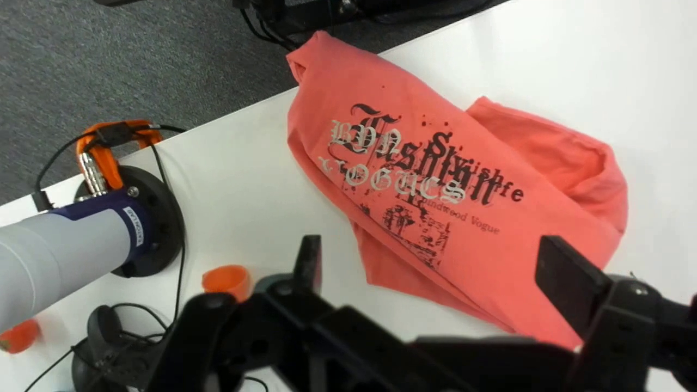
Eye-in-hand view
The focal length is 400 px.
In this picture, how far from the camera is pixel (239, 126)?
49.5 centimetres
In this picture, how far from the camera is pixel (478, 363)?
8.9 centimetres
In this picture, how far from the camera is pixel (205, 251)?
55.2 centimetres
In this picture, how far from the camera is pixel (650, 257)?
45.7 centimetres
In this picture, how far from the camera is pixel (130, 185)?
51.6 centimetres
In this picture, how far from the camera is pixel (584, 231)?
40.7 centimetres
